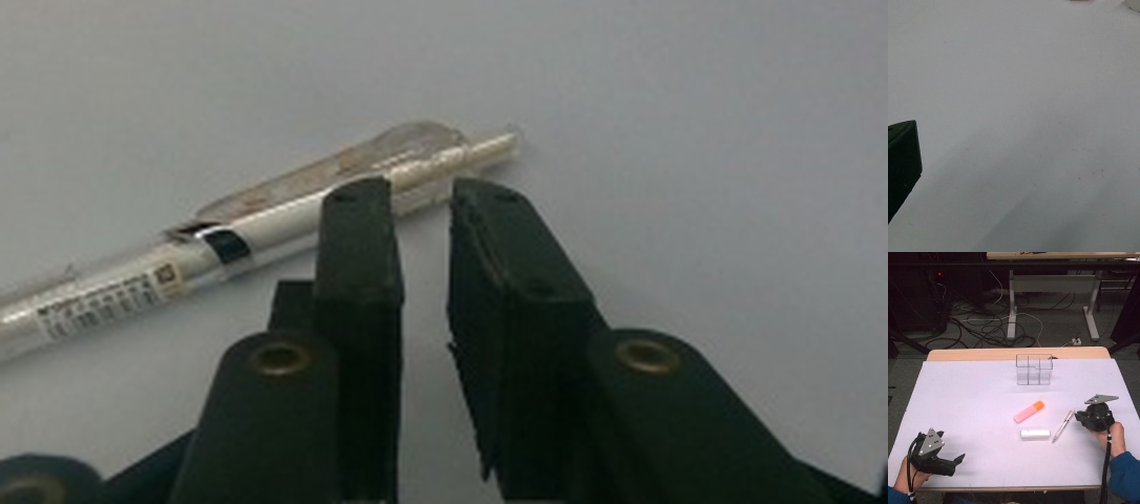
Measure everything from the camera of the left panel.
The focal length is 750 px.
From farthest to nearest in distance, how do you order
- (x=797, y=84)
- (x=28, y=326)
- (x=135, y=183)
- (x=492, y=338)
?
(x=797, y=84)
(x=135, y=183)
(x=28, y=326)
(x=492, y=338)

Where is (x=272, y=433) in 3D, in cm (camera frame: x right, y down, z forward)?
(-1.4, 1.5, 6.2)

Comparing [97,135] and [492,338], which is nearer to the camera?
[492,338]

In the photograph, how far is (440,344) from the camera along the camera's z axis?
0.13 m

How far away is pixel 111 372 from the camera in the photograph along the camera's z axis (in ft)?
0.40

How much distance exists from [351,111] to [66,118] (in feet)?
0.19

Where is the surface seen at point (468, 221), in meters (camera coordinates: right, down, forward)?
(0.003, -0.004, 0.092)

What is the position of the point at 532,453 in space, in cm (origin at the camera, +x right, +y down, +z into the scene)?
(0.9, 2.0, 7.9)

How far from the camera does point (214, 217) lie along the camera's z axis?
125 millimetres

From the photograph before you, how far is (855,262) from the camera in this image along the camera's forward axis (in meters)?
0.14

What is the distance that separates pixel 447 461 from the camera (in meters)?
0.12

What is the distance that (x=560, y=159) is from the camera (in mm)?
147

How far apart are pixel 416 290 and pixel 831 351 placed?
0.232 ft

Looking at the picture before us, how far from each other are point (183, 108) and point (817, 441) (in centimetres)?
12.7

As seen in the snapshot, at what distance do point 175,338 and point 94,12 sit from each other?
7.8 cm

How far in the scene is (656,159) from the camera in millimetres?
149

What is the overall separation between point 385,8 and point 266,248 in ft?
0.21

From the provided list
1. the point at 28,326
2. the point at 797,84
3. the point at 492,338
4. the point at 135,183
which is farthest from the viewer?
the point at 797,84

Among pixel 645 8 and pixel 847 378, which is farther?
pixel 645 8

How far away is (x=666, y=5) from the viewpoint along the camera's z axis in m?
0.16

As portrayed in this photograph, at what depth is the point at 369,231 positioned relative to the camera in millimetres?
87

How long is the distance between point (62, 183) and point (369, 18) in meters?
0.07

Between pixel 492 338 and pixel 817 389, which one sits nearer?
pixel 492 338
